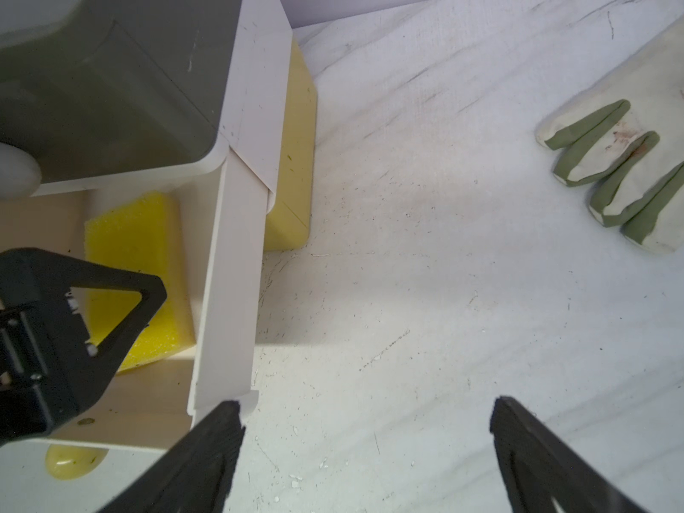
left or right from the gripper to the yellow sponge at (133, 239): left
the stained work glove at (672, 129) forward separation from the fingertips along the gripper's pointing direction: 21.1 cm
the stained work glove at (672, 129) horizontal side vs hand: right
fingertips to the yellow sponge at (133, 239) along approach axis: 13.2 cm
